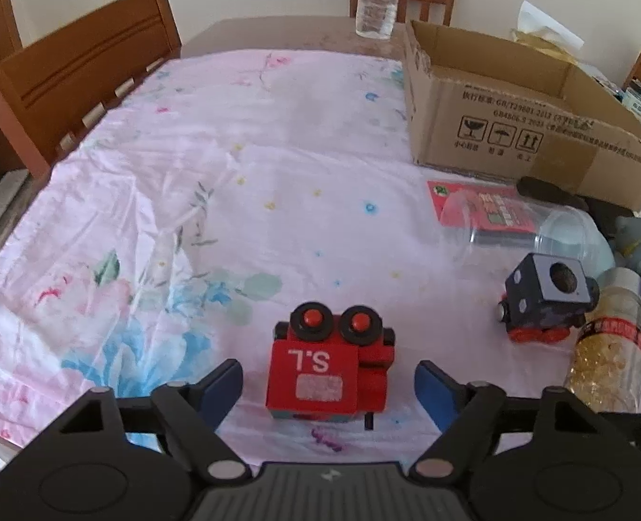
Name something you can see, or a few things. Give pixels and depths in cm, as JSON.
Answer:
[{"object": "red toy train", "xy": [329, 370], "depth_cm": 12.9}]

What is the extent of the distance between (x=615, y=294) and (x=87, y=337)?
29.9 cm

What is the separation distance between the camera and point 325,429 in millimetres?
143

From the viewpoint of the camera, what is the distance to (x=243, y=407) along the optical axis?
147mm

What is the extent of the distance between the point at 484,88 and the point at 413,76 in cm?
9.1

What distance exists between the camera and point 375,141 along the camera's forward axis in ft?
0.919

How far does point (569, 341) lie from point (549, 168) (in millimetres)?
145

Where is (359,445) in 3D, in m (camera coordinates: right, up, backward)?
(0.017, -0.080, -0.139)

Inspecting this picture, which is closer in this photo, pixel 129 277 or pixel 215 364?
pixel 215 364

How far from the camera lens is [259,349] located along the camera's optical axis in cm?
16.6

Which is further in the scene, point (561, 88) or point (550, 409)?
point (561, 88)

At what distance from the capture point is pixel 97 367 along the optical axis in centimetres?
15.4

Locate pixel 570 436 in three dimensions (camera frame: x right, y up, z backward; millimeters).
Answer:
(56, -39, -57)

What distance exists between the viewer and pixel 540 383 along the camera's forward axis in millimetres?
154

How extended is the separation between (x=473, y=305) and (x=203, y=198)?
0.184 meters

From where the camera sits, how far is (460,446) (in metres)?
0.062

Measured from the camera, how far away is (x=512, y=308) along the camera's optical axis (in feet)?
0.516

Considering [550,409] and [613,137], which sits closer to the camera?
[550,409]
